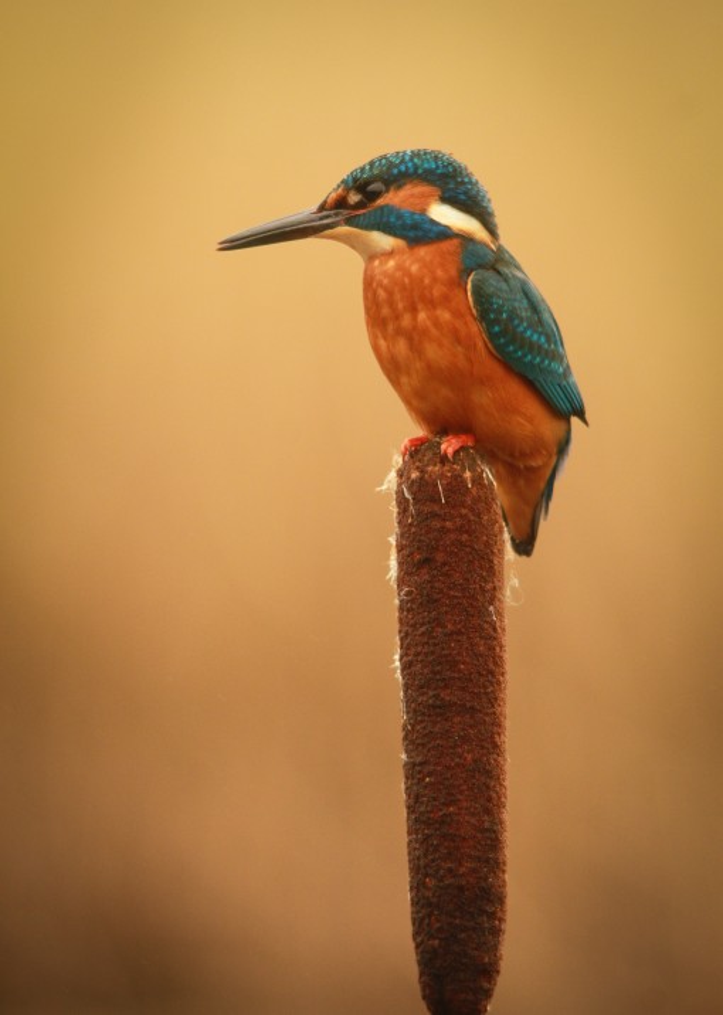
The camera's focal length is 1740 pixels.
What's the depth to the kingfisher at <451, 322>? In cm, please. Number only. 52.0
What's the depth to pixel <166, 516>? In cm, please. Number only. 67.8
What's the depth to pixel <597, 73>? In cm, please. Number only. 66.0
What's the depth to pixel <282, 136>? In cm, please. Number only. 66.2
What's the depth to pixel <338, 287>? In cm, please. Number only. 67.1
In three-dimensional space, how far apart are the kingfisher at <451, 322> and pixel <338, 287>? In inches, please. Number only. 6.2
